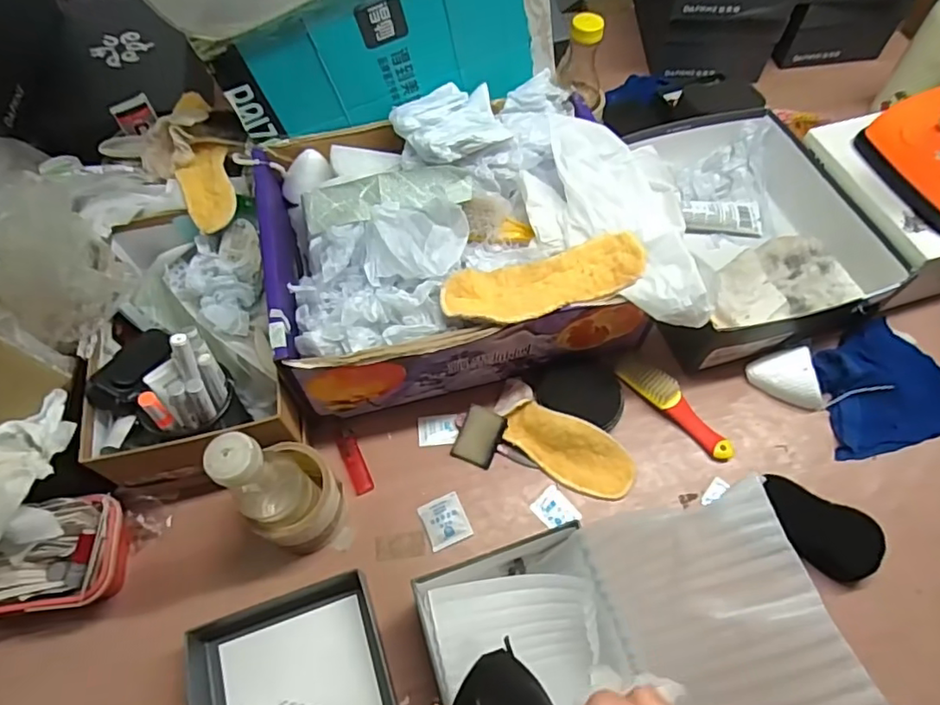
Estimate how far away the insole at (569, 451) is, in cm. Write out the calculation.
Endpoints: (506, 416), (633, 485)
Real size ≈ 15.6 cm
Apparent size = √((633 - 506)² + (485 - 416)²) = 145 px
Focal length ≈ 580 px
Distance = focal length · real size / apparent size = 580 · 15.6 / 145 = 62.4 cm
